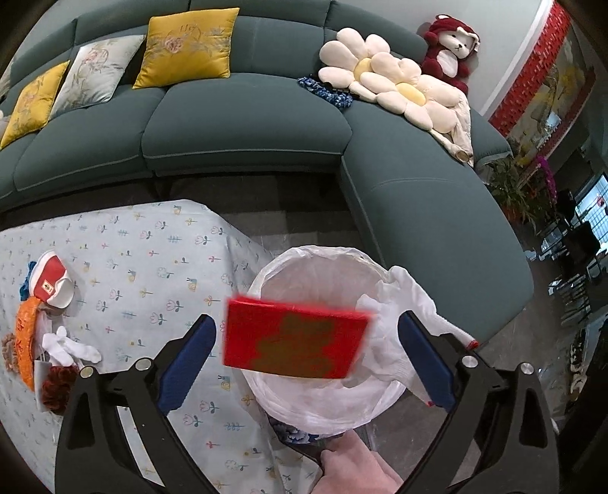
Determine whether the table at column 152, row 274 is located at a distance greater than 0.5 m from the camera.
no
How far does the dark green sofa at column 247, row 125 lie from the point of view of this shot (m)? Tell me briefly.
Roughly 0.634 m from the viewpoint.
How much distance separates the camera from the spot at column 458, row 136 (m)? Tell me briefly.
Roughly 0.859 m.
Given the spot at column 463, row 255 and the spot at column 361, row 281, return the one closer to the camera. Tell me briefly.
That would be the spot at column 361, row 281.
Compare the depth of the spot at column 291, row 90 and the spot at column 453, row 403. Which is farther? Tell me briefly.
The spot at column 291, row 90, it's more distant.
Which is closer: the spot at column 399, row 258, the spot at column 308, row 275? Tell me briefly.
That's the spot at column 308, row 275.
